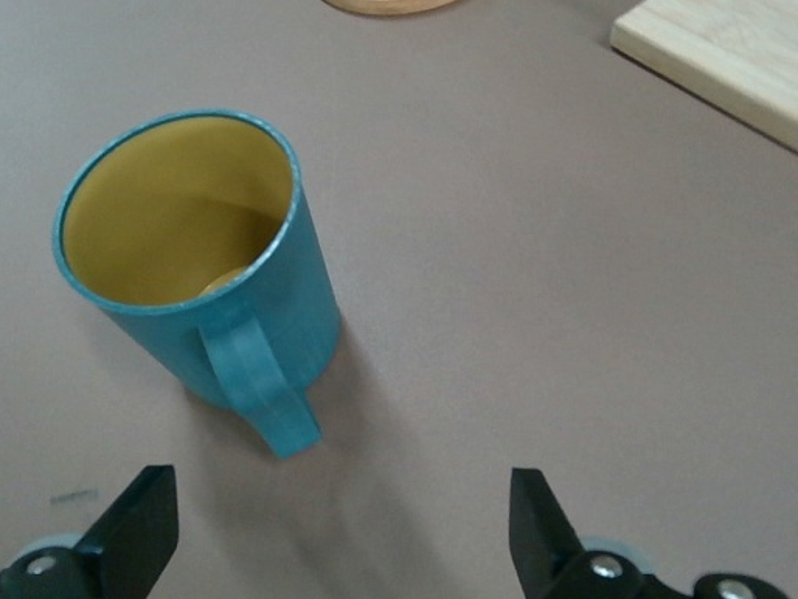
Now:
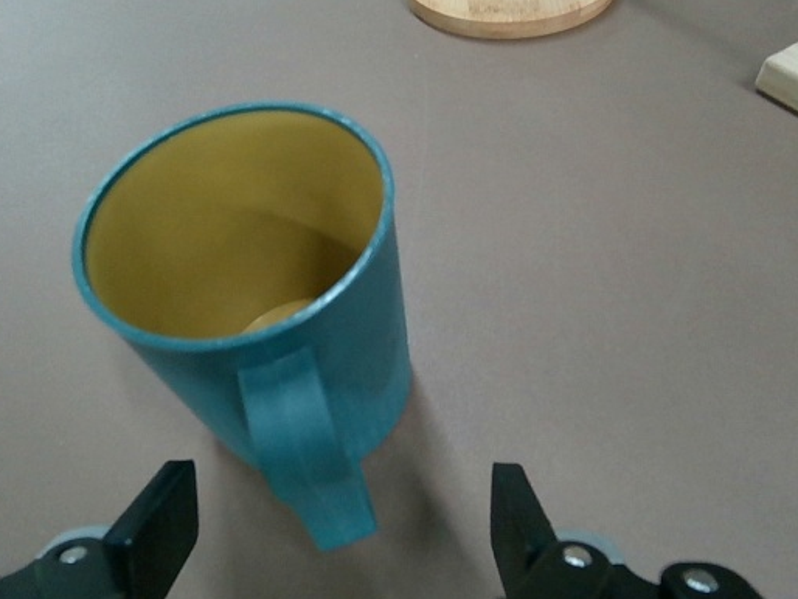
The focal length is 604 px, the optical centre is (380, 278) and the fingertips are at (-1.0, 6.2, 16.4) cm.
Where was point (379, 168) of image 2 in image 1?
[288, 158]
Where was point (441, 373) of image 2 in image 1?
[364, 313]
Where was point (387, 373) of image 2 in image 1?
[316, 315]
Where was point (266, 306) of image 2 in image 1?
[213, 273]
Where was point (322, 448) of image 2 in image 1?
[270, 377]
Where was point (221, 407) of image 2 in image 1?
[187, 357]
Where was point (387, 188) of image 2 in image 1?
[295, 174]
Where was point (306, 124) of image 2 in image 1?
[227, 126]
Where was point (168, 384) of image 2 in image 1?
[142, 344]
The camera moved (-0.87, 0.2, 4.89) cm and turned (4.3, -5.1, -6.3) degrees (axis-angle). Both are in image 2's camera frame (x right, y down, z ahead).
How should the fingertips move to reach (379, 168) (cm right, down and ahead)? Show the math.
Same point in image 1: (288, 158)
Lens distortion: small
With the camera's turn undone = (288, 158) rotated by (-4.3, 5.1, 6.3) degrees = (354, 199)
Shift in y = 199 - 168 = 31 px
Pixels from centre = 199 - 278 = -79 px
Depth = (focal length * move down - pixels from centre * move ahead) / shift = (604 * 0.2 - (-79) * 4.89) / 31 = (120.8 - (-386.31)) / 31 = 507.11 / 31 = 16.4 cm
Right of the camera = (x - centre x) * depth / focal length = (379 - 380) * 16.4 / 604 = 0.0 cm
Down from the camera = (y - centre y) * depth / focal length = (168 - 278) * 16.4 / 604 = -3.0 cm
From the fingertips = (right, down, depth) - fingertips = (0.0, -3.0, 16.4) - (-1.0, 6.2, 16.4) = (1.0, -9.2, 0.0) cm
Would the fingertips close on that exact spot? no
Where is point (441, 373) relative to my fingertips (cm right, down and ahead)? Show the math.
Same point in image 1: (364, 313)
Lens distortion: small
With the camera's turn undone = (364, 313) rotated by (-4.3, 5.1, 6.3) degrees = (412, 360)
Shift in x = 412 - 441 = -29 px
Pixels from centre = 412 - 380 = 32 px
Depth = (focal length * move right - pixels from centre * move ahead) / shift = (604 * (-0.87) - 32 * 4.89) / (-29) = (-525.48 - 156.48) / (-29) = -681.96 / (-29) = 23.5 cm
Right of the camera = (x - centre x) * depth / focal length = (441 - 380) * 23.5 / 604 = 2.4 cm
Down from the camera = (y - centre y) * depth / focal length = (373 - 278) * 23.5 / 604 = 3.7 cm
From the fingertips = (right, down, depth) - fingertips = (2.4, 3.7, 23.5) - (-1.0, 6.2, 16.4) = (3.4, -2.5, 7.1) cm
Would the fingertips close on that exact spot? no
